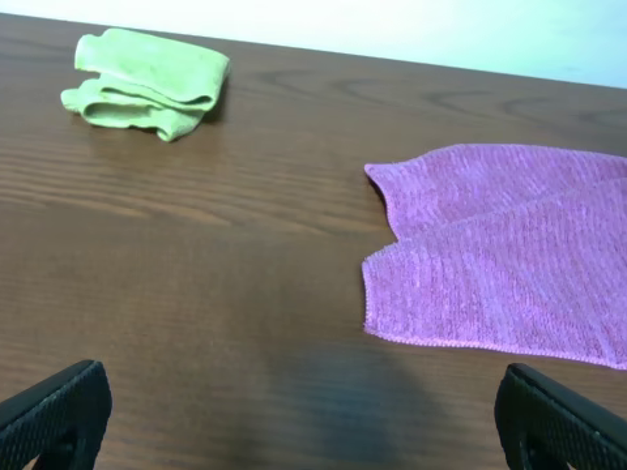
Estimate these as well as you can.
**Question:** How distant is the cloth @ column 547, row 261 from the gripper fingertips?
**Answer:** 29.8 cm

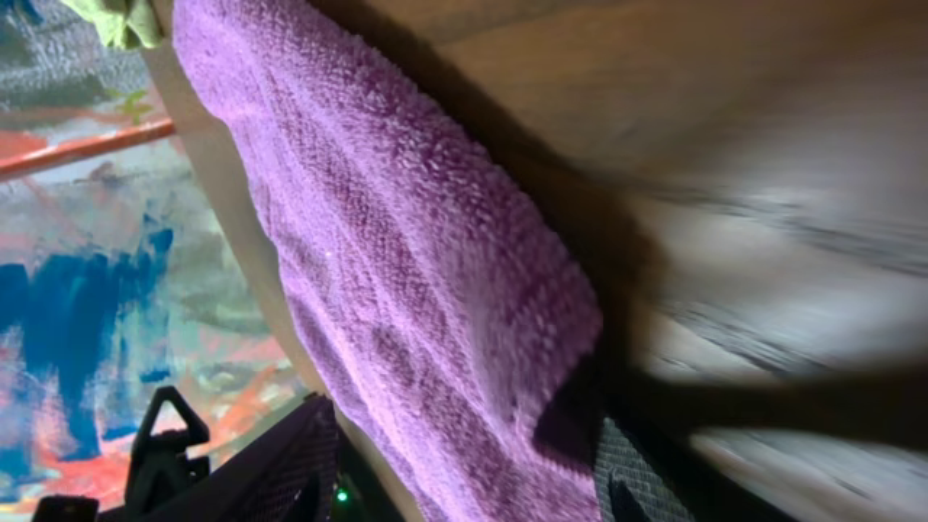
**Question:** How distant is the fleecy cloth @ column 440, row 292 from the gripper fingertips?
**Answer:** 2.8 cm

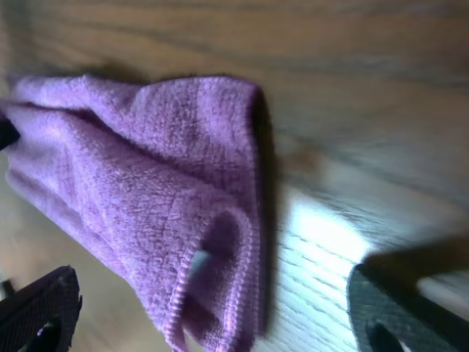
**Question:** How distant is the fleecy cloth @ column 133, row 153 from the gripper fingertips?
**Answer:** 7.7 cm

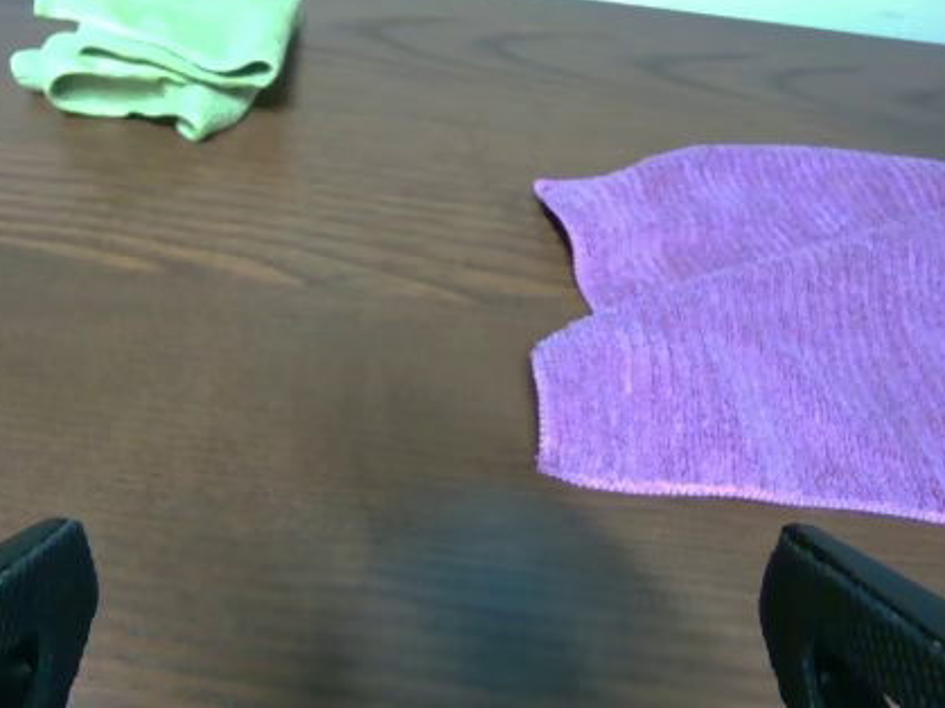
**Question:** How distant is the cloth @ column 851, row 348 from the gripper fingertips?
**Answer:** 29.9 cm

